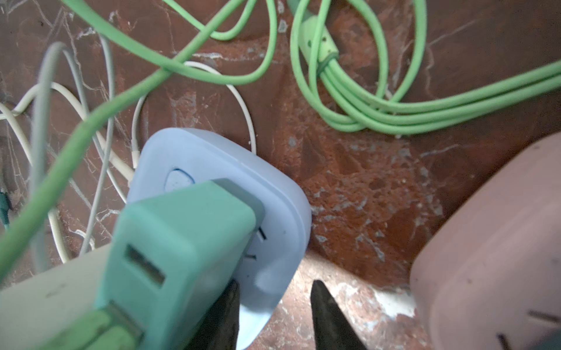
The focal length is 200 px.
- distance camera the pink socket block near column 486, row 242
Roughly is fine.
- The depth of the pink socket block near column 486, row 242 is 6cm.
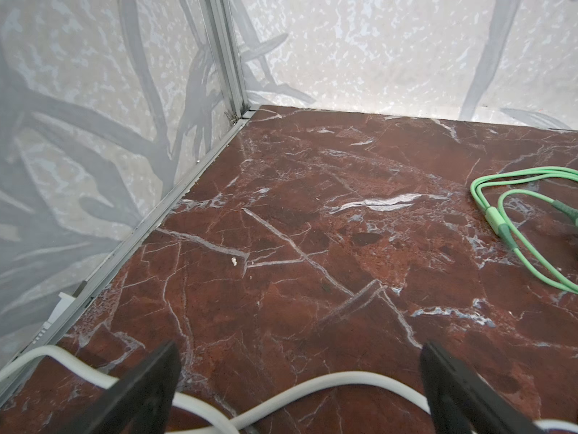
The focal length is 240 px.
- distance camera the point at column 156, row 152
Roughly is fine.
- The depth of the point at column 156, row 152 is 34cm.
